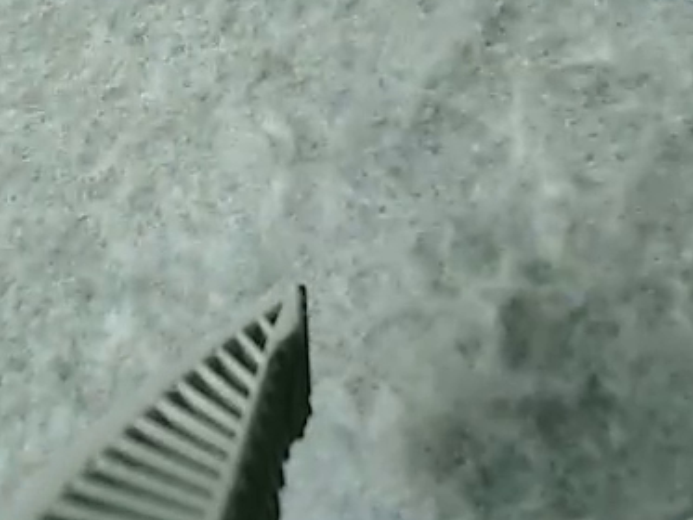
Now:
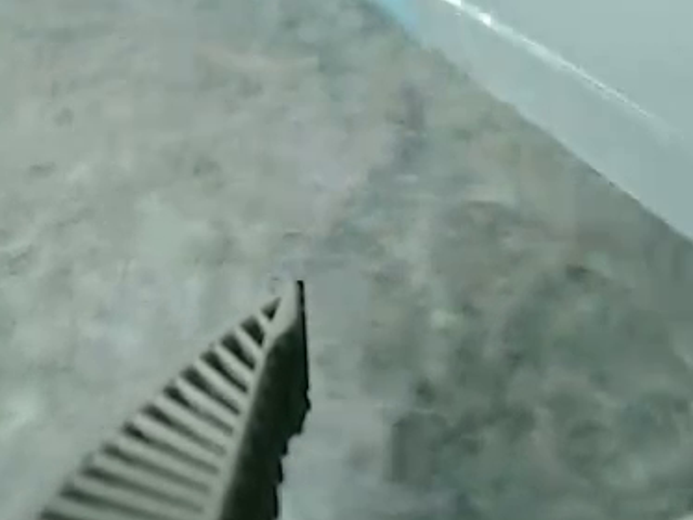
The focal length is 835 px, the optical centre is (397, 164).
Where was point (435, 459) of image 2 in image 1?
[548, 350]
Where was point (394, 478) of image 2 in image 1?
[503, 373]
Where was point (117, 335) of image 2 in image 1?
[199, 251]
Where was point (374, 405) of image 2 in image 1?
[474, 299]
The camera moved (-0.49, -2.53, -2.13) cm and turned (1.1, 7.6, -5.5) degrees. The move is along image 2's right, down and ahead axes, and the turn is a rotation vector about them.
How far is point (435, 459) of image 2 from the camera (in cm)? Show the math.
In image 1: (548, 350)
Lens distortion: small
Corrected for the turn = (548, 350) rotated by (-1.1, -7.6, 5.5) degrees = (417, 372)
Parallax in y = 372 - 459 = -87 px
Pixels from centre = 372 - 164 = 208 px
Depth = (focal length × move down - pixels from centre × move ahead) / parallax = (835 × (-2.53) - 208 × (-2.13)) / (-87) = (-2112.55 - (-443.04)) / (-87) = -1669.51 / (-87) = 19.2 cm
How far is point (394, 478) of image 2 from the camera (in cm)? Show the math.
In image 1: (503, 373)
Lens distortion: small
Corrected for the turn = (503, 373) rotated by (-1.1, -7.6, 5.5) degrees = (371, 393)
Parallax in y = 393 - 478 = -85 px
Pixels from centre = 393 - 164 = 229 px
Depth = (focal length × move down - pixels from centre × move ahead) / parallax = (835 × (-2.53) - 229 × (-2.13)) / (-85) = (-2112.55 - (-487.77)) / (-85) = -1624.78 / (-85) = 19.1 cm
